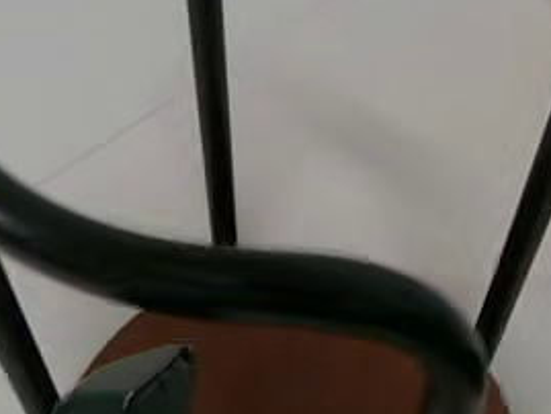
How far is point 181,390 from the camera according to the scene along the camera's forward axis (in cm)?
9.4

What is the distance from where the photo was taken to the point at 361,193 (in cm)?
23.8

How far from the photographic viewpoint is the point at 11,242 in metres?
0.07

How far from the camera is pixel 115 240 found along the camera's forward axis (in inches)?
2.58

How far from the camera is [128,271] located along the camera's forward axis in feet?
0.21

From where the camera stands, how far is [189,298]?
0.06 meters

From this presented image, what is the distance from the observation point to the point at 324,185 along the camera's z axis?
0.24 meters

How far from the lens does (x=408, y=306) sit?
69 mm

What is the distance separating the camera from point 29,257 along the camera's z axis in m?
0.07
